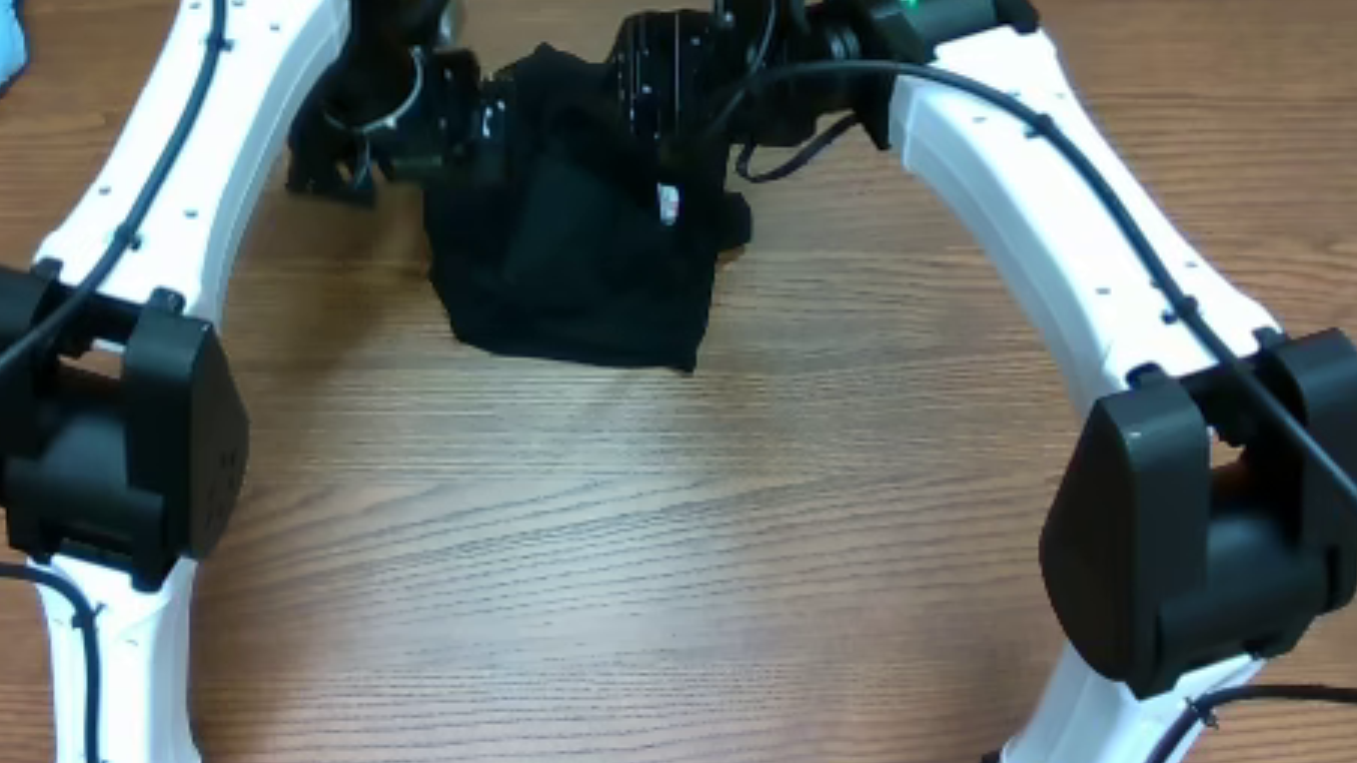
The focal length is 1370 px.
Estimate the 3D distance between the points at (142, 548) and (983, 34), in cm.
40.2
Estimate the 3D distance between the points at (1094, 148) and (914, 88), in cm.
7.6
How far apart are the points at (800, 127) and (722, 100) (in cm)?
6.2
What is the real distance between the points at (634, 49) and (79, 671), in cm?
42.0
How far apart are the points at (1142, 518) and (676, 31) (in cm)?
37.1
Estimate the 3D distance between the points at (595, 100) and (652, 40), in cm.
7.2
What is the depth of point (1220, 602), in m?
0.482
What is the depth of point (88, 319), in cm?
51.2
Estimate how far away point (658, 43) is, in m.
0.752
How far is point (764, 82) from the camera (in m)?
0.713
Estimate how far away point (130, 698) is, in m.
0.600
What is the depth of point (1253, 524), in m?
0.488
